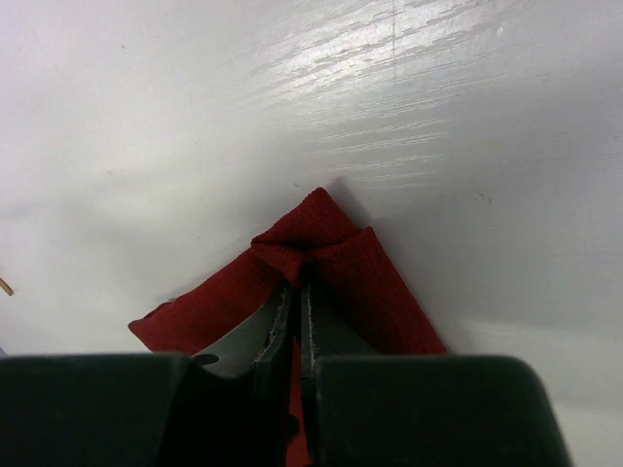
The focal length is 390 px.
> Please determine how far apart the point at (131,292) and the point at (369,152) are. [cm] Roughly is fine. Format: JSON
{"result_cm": 19}
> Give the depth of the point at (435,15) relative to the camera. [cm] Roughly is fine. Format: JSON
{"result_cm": 9}
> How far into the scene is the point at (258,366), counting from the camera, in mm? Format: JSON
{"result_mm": 68}
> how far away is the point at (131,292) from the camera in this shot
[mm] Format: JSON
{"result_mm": 240}
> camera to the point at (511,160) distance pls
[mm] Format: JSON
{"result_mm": 99}
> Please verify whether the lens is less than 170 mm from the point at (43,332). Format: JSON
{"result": false}
